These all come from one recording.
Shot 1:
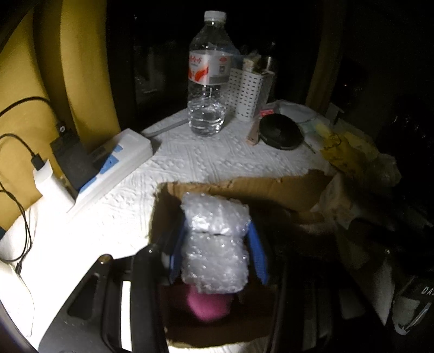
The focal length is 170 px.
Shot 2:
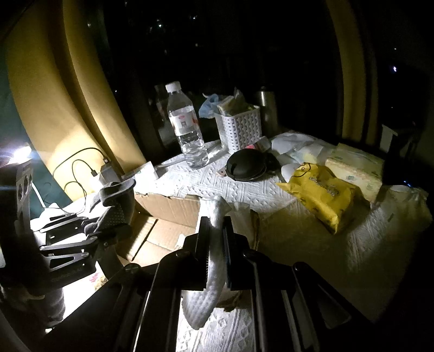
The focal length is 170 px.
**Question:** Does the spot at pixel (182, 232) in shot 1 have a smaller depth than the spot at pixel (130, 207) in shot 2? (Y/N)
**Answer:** Y

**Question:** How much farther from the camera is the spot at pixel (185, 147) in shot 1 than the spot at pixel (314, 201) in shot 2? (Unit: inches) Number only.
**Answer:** 2

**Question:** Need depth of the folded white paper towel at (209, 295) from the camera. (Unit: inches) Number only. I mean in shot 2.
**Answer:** 4

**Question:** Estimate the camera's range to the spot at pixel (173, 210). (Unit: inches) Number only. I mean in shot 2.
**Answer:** 11

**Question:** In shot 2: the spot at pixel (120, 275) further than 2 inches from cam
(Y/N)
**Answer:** Y

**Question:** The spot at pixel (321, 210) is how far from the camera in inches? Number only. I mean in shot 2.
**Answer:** 9

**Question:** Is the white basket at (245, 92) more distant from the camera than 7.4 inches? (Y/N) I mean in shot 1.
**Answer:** Y

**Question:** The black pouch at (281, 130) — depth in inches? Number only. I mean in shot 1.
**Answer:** 11

